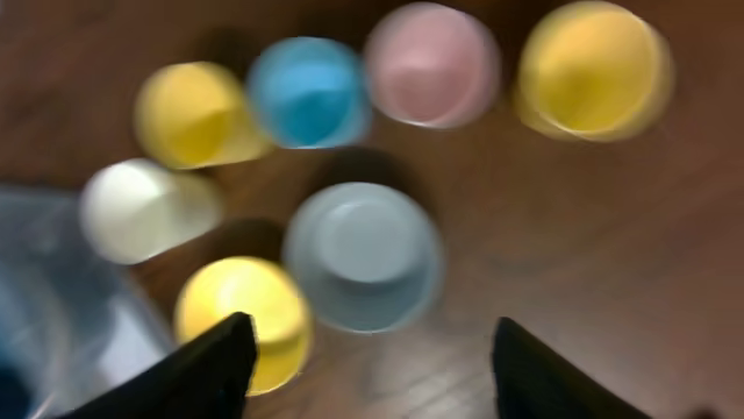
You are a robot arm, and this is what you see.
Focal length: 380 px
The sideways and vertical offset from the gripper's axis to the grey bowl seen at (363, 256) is 6 millimetres left and 109 millimetres down.
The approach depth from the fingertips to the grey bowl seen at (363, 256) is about 219 millimetres.
